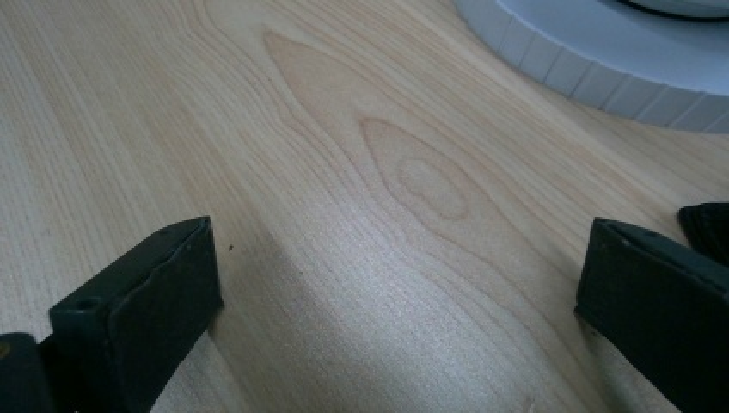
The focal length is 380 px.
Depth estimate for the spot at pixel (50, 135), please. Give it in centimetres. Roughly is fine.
12 cm
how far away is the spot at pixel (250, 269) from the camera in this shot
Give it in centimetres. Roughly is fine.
10 cm
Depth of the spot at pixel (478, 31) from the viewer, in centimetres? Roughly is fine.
14 cm
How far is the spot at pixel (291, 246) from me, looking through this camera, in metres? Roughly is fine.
0.10 m
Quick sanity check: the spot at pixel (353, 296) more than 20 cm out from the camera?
no
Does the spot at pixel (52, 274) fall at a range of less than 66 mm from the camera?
no
